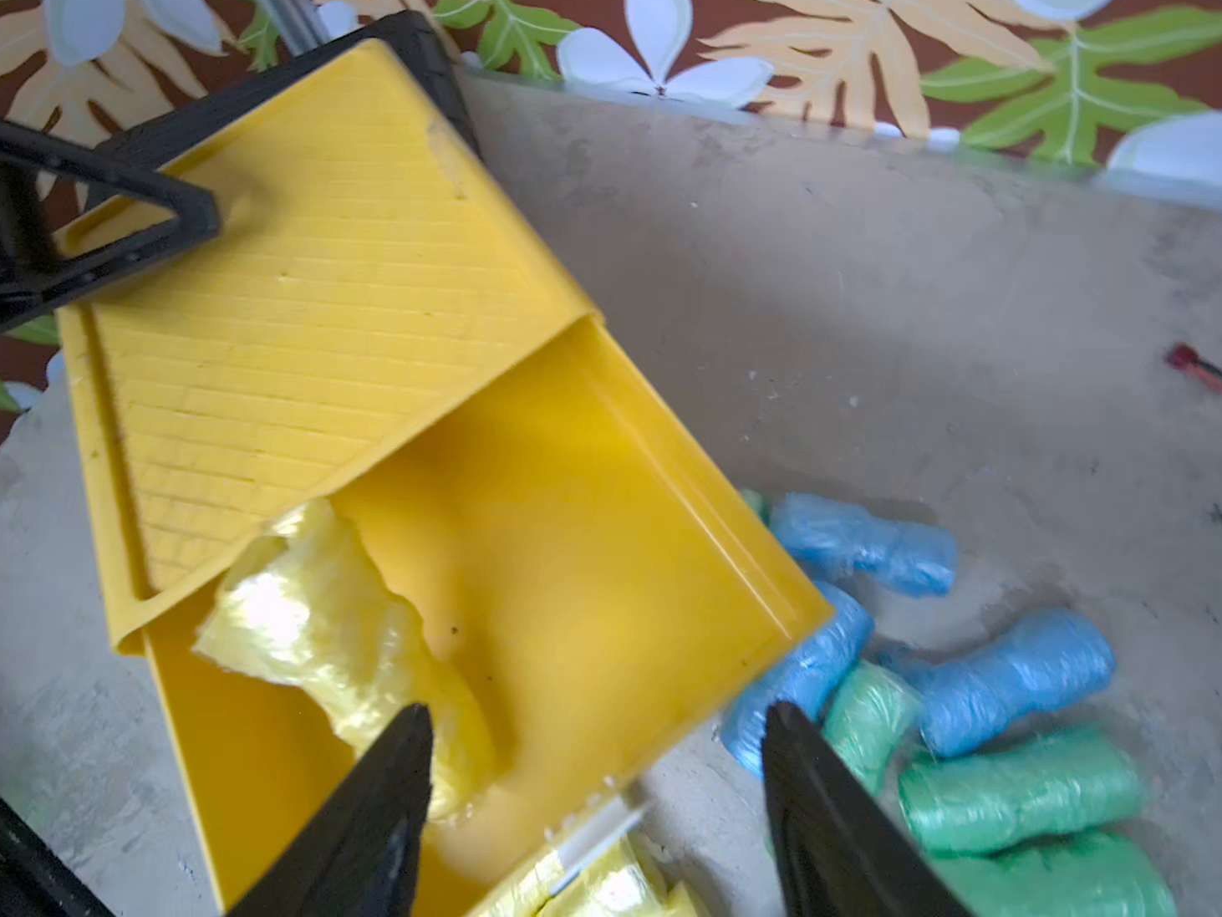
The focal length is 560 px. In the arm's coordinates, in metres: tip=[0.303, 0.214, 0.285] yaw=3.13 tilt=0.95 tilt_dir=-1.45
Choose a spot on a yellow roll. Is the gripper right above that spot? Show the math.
Yellow roll: at (310, 626)
Spot straight below the gripper: (654, 728)
Offset right in the image ~ -0.084 m
Offset up in the image ~ 0.022 m
Image right, in the arm's axes = (cos(yaw), sin(yaw)) = (cos(3.13), sin(3.13)) = (-1.000, 0.012)
Image up, in the arm's axes = (-sin(yaw), cos(yaw)) = (-0.012, -1.000)
Move = offset right * image right + offset up * image up = -0.084 * (-1.000, 0.012) + 0.022 * (-0.012, -1.000) = (0.084, -0.023) m
Target = tip + move = (0.303, 0.214) + (0.084, -0.023) = (0.387, 0.191) m
Distance to move = sqrt(0.084**2 + (-0.023)**2) = 0.087 m
Lined up (within 0.02 m)? 0.087 >= 0.02, so no
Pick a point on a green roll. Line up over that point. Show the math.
Green roll: at (1057, 786)
Spot straight below the gripper: (654, 728)
Offset right in the image ~ 0.183 m
Offset up in the image ~ -0.021 m
Image right, in the arm's axes = (cos(yaw), sin(yaw)) = (cos(3.13), sin(3.13)) = (-1.000, 0.012)
Image up, in the arm's axes = (-sin(yaw), cos(yaw)) = (-0.012, -1.000)
Move = offset right * image right + offset up * image up = 0.183 * (-1.000, 0.012) + (-0.021) * (-0.012, -1.000) = (-0.183, 0.023) m
Target = tip + move = (0.303, 0.214) + (-0.183, 0.023) = (0.120, 0.237) m
Distance to move = sqrt((-0.183)**2 + 0.023**2) = 0.184 m
Lined up already (within 0.02 m)? 0.184 >= 0.02, so no
